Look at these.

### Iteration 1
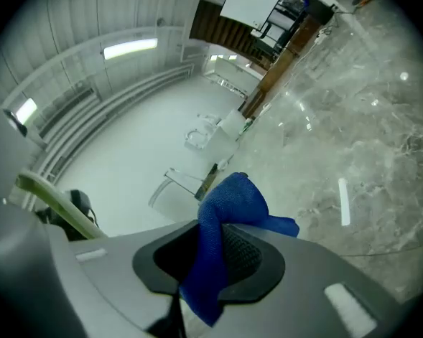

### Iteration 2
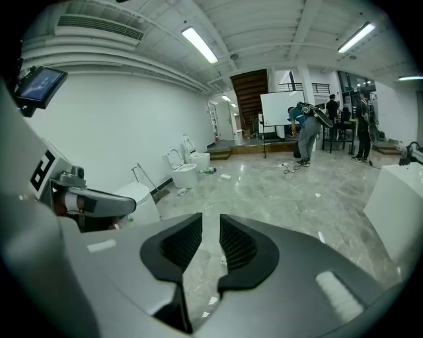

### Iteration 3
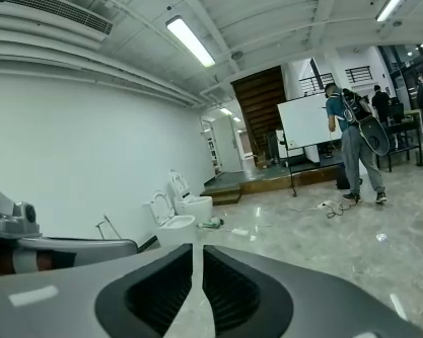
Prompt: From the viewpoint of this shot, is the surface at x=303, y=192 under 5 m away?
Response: yep

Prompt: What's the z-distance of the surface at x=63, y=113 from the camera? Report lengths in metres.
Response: 1.20

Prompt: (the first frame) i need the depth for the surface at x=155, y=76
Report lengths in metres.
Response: 1.96

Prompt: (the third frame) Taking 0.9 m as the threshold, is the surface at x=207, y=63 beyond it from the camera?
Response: yep

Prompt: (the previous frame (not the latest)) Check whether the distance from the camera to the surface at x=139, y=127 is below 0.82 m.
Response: nope

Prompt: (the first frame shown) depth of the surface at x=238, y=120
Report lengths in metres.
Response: 1.76

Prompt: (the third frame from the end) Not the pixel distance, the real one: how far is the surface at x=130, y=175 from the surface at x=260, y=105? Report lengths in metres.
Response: 2.70

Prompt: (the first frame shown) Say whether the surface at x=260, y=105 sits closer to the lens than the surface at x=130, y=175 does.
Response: nope

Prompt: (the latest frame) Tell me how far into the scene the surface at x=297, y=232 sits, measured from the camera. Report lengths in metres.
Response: 1.53

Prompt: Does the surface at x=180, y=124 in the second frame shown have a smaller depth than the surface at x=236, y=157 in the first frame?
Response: nope

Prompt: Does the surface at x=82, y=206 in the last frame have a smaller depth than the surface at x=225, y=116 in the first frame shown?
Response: yep

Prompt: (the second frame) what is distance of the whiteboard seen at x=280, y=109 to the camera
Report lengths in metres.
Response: 1.99

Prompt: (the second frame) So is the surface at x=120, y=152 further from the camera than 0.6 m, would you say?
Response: yep

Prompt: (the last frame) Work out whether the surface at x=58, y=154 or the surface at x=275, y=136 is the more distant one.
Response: surface at x=275, y=136

